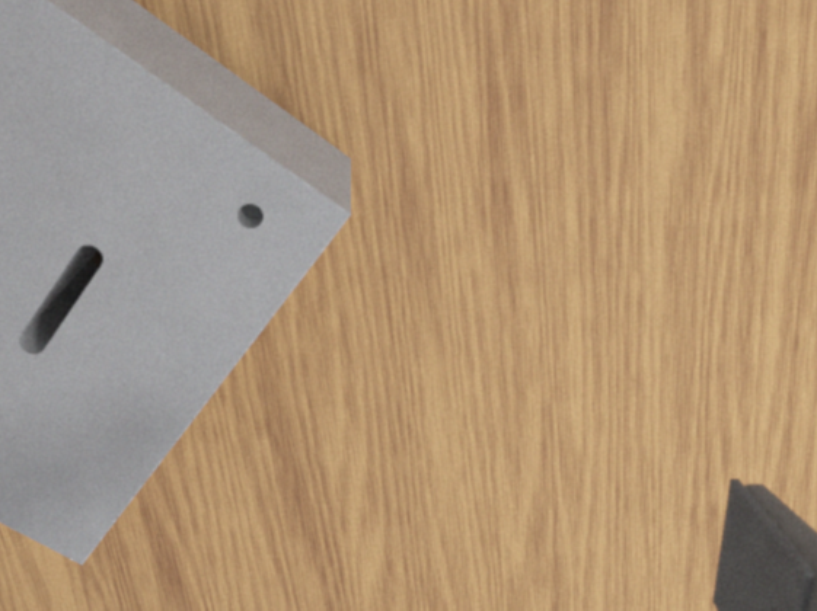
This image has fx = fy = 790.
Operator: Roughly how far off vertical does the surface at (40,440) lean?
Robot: 90 deg
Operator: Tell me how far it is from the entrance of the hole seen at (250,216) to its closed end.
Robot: 0.007 meters
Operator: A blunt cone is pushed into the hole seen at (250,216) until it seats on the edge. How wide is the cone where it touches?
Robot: 0.006 meters
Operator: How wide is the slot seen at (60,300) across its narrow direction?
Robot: 0.007 meters
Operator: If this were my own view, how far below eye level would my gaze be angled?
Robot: 66 deg
